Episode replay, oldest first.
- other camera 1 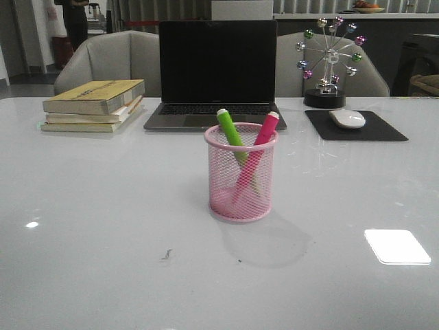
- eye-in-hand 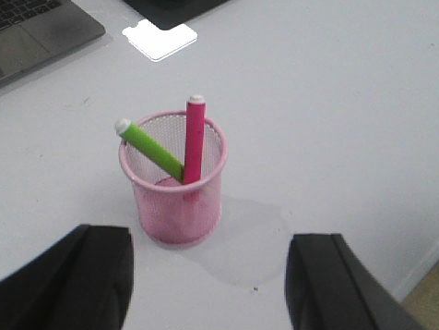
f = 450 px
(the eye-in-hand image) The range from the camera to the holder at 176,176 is 0.405 meters.
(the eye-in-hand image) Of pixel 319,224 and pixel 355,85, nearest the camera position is pixel 319,224.
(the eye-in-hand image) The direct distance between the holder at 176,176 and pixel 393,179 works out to 0.232 meters.
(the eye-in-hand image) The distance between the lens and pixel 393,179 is 0.478 meters.
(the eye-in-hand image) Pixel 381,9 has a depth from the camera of 0.658 meters.
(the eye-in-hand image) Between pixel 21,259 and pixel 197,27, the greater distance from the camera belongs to pixel 197,27.
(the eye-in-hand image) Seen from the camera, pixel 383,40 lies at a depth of 0.616 meters.
